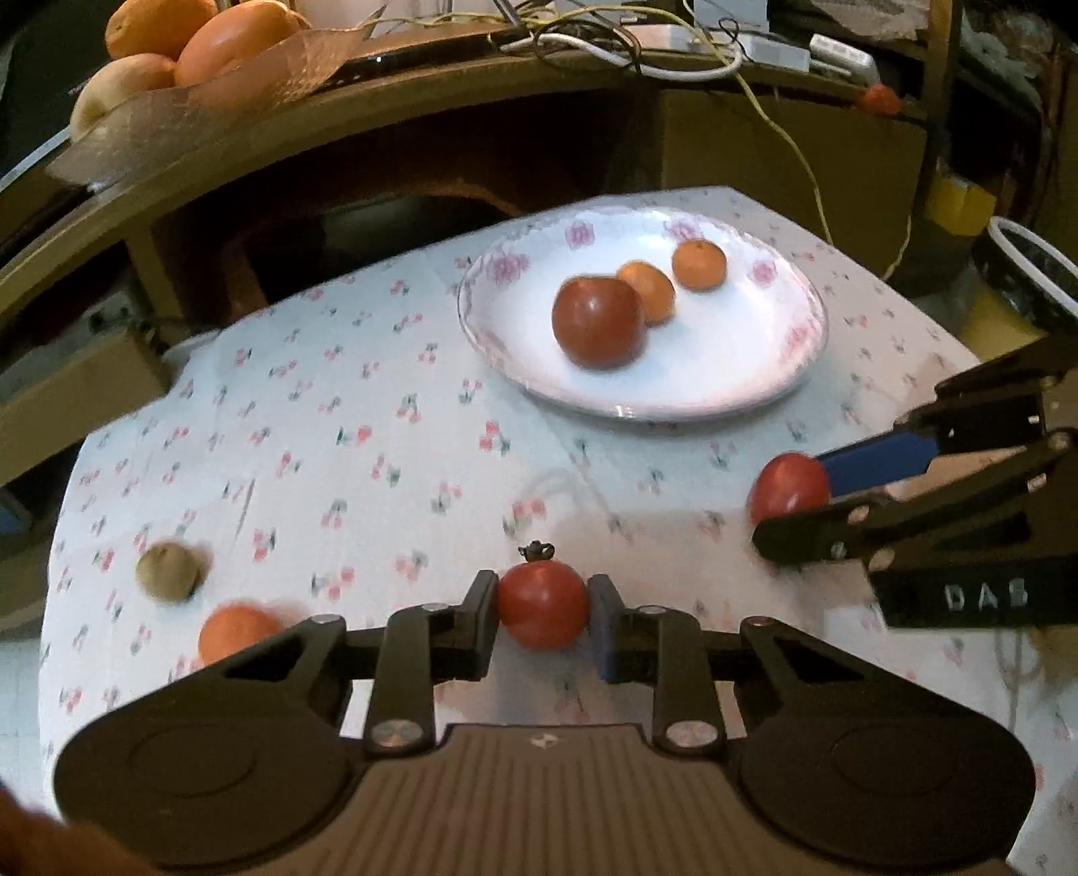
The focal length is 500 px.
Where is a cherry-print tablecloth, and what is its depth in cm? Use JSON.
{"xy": [377, 418], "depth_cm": 23.0}
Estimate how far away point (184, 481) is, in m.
0.212
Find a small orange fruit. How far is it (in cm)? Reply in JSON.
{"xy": [237, 631], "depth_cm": 13.7}
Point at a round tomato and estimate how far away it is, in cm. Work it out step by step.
Position in the image: (542, 605)
Edge pixels: (511, 567), (575, 640)
Span in pixels = sqrt((575 - 511)**2 + (640 - 567)**2) = 97 px
True span ~ 2.8 cm
Depth = focal length * true span / span in pixels = 500 * 2.8 / 97 = 14.4 cm
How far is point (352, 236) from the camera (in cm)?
37.5
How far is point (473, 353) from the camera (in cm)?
25.5
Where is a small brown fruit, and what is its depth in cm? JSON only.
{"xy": [166, 571], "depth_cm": 16.1}
